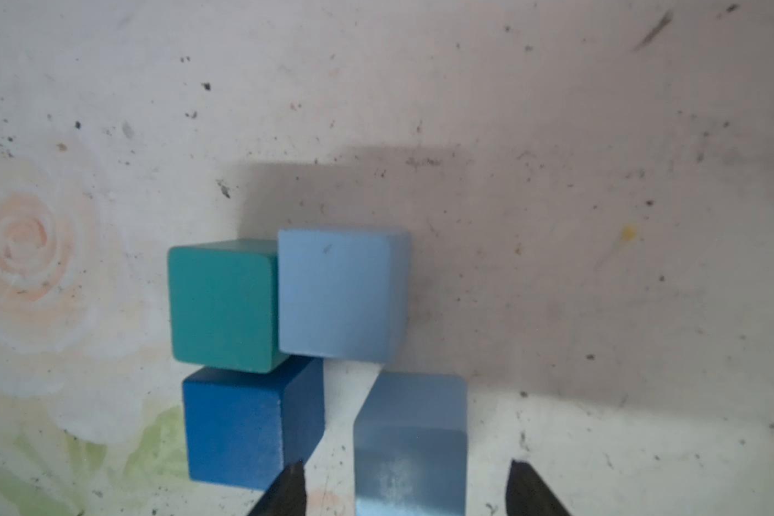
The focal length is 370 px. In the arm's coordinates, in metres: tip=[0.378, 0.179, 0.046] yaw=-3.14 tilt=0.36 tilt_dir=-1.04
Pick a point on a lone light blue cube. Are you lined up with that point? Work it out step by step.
Lone light blue cube: at (412, 422)
Going straight down, the gripper lands at: (403, 481)
Gap right in the image ≈ 0.002 m
Gap up in the image ≈ 0.014 m
Image right, in the arm's axes = (cos(yaw), sin(yaw)) = (cos(-3.14), sin(-3.14)) = (-1.000, -0.002)
Image up, in the arm's axes = (-sin(yaw), cos(yaw)) = (0.002, -1.000)
Move = gap right × image right + gap up × image up = 0.002 × (-1.000, -0.002) + 0.014 × (0.002, -1.000) = (-0.002, -0.014) m
Goal = tip + move = (0.378, 0.179) + (-0.002, -0.014) = (0.376, 0.165) m
Length of the move = √((-0.002)² + (-0.014)²) = 0.014 m
Lined up (within 0.02 m)? 0.014 < 0.02, so yes
